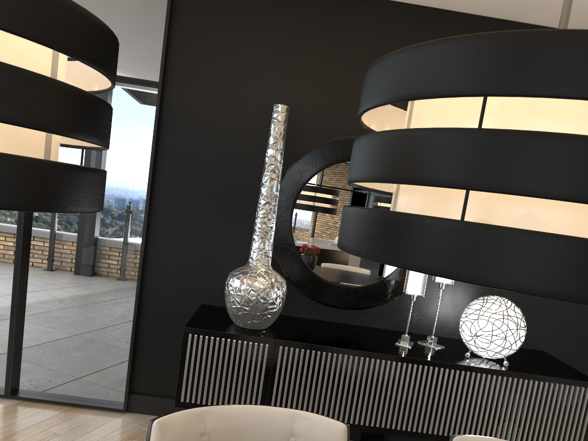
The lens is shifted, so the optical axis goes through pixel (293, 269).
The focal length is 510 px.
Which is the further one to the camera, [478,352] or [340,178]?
[340,178]

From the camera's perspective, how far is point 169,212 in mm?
3120

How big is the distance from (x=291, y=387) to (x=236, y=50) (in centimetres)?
198

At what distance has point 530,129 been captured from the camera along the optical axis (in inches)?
22.4

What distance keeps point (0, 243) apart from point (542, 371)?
326 cm

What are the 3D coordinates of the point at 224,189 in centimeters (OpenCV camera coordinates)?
(-42, -49, 311)

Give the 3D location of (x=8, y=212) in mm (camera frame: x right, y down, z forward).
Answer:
(-1736, -342, 3081)

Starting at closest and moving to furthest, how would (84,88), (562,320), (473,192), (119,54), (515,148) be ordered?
1. (515,148)
2. (473,192)
3. (84,88)
4. (119,54)
5. (562,320)

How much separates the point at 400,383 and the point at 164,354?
59.0 inches

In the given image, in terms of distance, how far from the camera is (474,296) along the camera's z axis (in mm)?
3244

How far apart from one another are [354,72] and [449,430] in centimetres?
212

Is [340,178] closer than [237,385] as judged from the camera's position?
No

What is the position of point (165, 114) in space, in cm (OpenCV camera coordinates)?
(-77, -93, 304)

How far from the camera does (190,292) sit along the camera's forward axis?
3189mm

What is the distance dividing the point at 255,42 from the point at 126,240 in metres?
1.42

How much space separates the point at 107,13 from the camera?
9.68ft

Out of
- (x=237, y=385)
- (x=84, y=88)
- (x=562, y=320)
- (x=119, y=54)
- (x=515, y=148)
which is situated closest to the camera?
(x=515, y=148)

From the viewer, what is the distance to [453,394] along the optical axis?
2687mm

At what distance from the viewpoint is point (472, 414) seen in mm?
2715

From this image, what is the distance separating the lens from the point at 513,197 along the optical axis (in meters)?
0.58

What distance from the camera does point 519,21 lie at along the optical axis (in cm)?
303

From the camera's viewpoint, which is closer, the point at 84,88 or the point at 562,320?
the point at 84,88

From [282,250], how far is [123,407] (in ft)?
4.65
